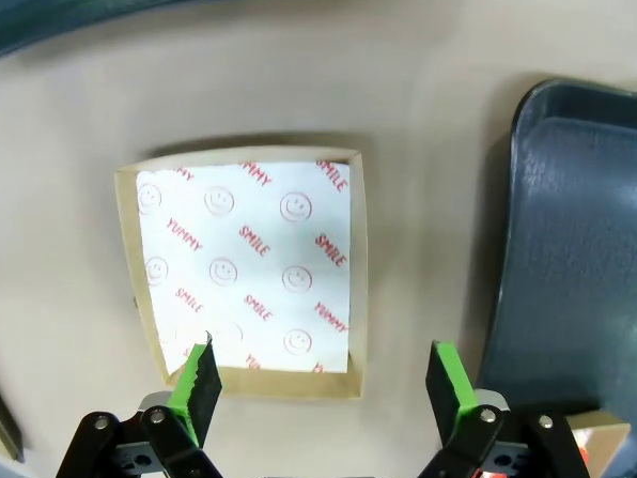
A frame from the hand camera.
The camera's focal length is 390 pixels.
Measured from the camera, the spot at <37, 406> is 31.8 centimetres away.
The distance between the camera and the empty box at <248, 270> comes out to 22.8 centimetres.
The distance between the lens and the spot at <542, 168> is 18.9 centimetres.
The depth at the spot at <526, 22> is 16.7 centimetres.
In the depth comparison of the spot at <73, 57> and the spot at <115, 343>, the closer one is the spot at <73, 57>.
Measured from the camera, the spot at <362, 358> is 22.6 centimetres away.
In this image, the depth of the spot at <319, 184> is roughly 20.5 centimetres.
